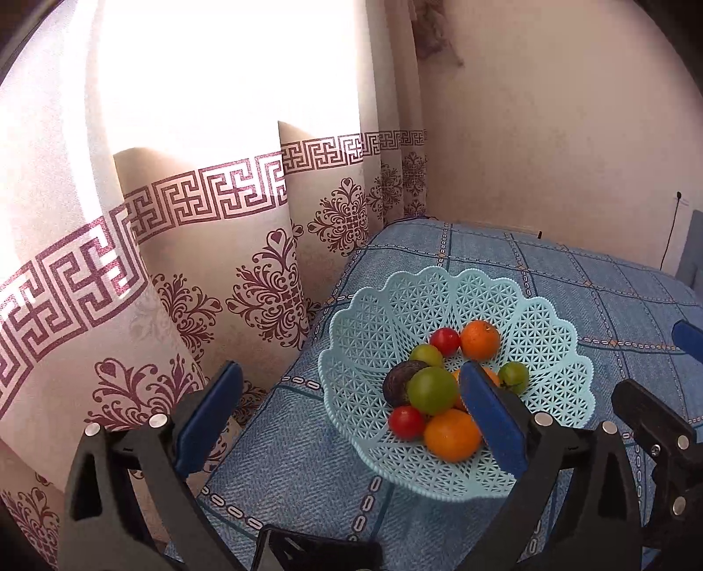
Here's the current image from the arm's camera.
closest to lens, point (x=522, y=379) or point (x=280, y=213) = Point (x=522, y=379).
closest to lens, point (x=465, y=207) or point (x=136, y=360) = Point (x=136, y=360).
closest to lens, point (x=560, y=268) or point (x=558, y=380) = Point (x=558, y=380).
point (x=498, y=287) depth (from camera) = 24.7 centimeters.
